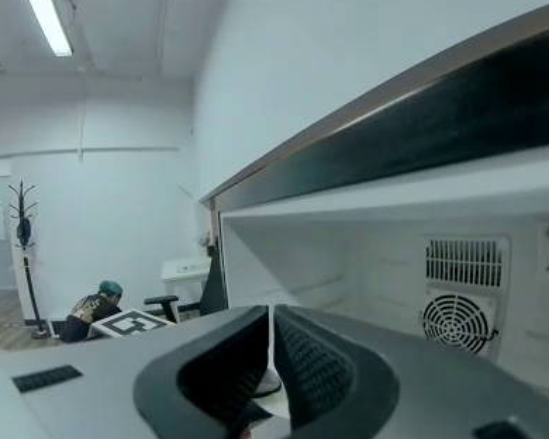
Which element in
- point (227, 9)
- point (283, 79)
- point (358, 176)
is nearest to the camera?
point (358, 176)

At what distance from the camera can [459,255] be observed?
18.9 cm

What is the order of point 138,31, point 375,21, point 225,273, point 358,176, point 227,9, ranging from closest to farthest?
1. point 358,176
2. point 225,273
3. point 375,21
4. point 227,9
5. point 138,31

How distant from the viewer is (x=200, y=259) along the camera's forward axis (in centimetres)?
200.7

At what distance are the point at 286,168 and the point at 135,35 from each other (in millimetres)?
2894

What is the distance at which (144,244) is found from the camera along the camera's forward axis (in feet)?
7.58

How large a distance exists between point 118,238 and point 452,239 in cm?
283.6

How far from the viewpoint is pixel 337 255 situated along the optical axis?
0.33 m

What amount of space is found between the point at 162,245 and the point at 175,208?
0.47m

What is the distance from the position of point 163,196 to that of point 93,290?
143.5cm

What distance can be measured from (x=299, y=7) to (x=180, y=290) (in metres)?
2.72

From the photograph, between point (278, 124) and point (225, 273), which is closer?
point (225, 273)

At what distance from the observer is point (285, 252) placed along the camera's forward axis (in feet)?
0.96

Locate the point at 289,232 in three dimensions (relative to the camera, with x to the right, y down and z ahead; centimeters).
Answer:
(2.0, 1.8, 29.1)

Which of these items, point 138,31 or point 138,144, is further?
point 138,144

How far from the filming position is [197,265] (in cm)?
185.3

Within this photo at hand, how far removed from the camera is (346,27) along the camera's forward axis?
1.175ft

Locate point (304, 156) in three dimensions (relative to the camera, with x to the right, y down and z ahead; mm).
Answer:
(13, -26, 85)

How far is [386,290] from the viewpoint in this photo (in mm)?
285

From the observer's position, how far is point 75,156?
6.299 feet

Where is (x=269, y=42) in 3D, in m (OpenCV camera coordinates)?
(-0.017, -0.676, 0.663)

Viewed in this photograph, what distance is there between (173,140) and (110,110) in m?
0.93

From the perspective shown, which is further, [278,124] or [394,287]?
[278,124]
